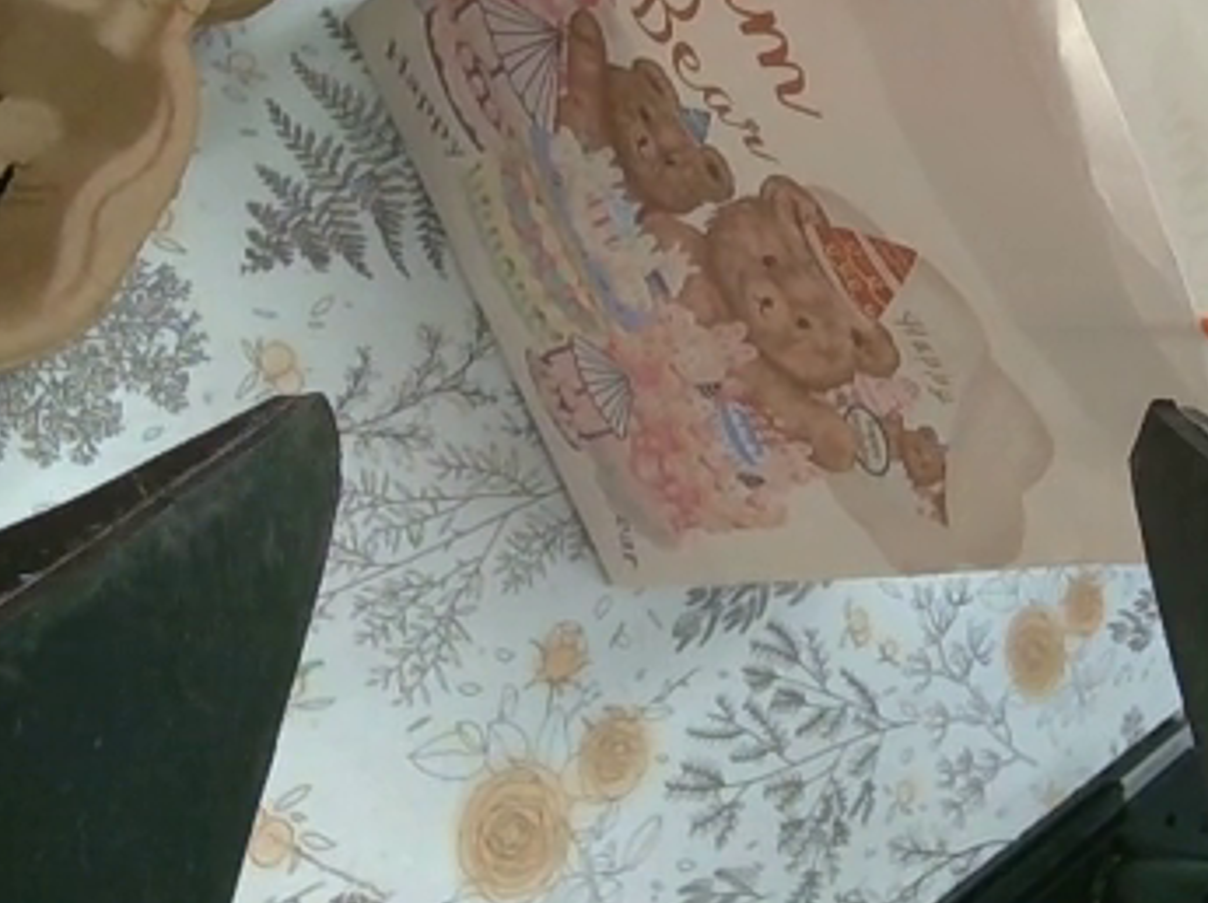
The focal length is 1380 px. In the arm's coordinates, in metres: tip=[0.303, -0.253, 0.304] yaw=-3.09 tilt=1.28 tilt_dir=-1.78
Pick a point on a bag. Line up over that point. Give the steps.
Bag: at (866, 141)
Where the gripper would land: (25, 576)
Gap right in the picture ~ 0.099 m
Gap up in the picture ~ 0.085 m
Picture right, in the arm's axes = (cos(yaw), sin(yaw)) = (cos(-3.09), sin(-3.09)) = (-0.999, -0.052)
Picture up, in the arm's axes = (-sin(yaw), cos(yaw)) = (0.052, -0.999)
Move = gap right * picture right + gap up * picture up = 0.099 * (-0.999, -0.052) + 0.085 * (0.052, -0.999) = (-0.094, -0.090) m
Target = tip + move = (0.303, -0.253) + (-0.094, -0.090) = (0.209, -0.343) m
Distance to move = sqrt((-0.094)**2 + (-0.090)**2) = 0.130 m
Lined up before moving (within 0.02 m)? 0.130 >= 0.02, so no
